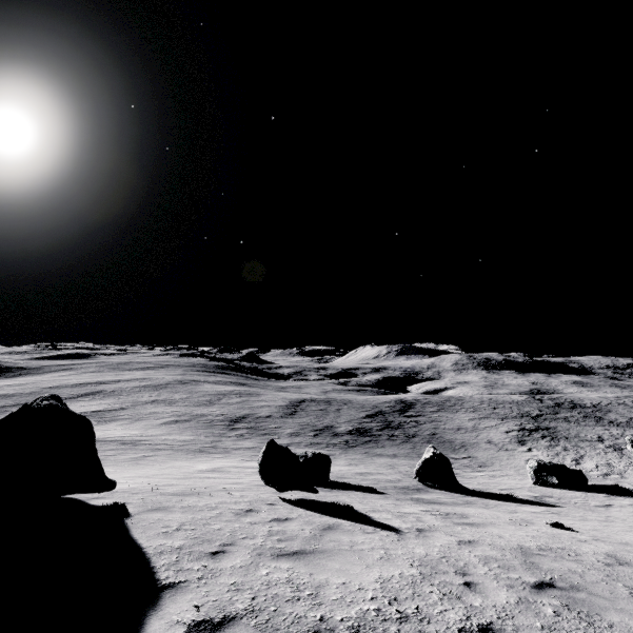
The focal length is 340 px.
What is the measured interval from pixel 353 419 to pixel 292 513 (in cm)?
4075

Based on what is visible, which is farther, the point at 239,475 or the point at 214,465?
the point at 214,465

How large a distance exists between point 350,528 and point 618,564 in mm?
5545

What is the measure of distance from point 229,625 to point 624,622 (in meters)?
5.34

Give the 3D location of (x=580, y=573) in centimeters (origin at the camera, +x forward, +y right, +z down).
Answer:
(632, 490, 481)

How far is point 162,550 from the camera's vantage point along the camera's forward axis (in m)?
5.78

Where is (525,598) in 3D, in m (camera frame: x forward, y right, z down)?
(5.11, 3.12, 4.26)

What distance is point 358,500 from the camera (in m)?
12.1

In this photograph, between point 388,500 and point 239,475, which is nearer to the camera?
point 388,500

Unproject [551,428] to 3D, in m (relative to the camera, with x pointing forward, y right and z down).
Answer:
(45.94, 31.92, 15.45)

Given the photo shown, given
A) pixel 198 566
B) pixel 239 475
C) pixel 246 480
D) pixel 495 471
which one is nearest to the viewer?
pixel 198 566

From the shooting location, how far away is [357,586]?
5.04 meters

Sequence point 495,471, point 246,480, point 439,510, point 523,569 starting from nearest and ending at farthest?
point 523,569, point 439,510, point 246,480, point 495,471

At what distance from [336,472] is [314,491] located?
12.7 meters

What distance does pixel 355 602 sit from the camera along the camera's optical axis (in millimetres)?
4566

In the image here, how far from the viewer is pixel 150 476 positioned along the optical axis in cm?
1505

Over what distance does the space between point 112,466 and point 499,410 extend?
187ft

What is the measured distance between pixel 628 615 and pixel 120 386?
3486 inches

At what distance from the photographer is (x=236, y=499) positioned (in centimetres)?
1005

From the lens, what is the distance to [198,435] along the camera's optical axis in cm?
3453

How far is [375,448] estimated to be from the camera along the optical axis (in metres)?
35.5

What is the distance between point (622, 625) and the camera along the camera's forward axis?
4646mm

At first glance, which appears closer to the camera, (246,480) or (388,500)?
(388,500)
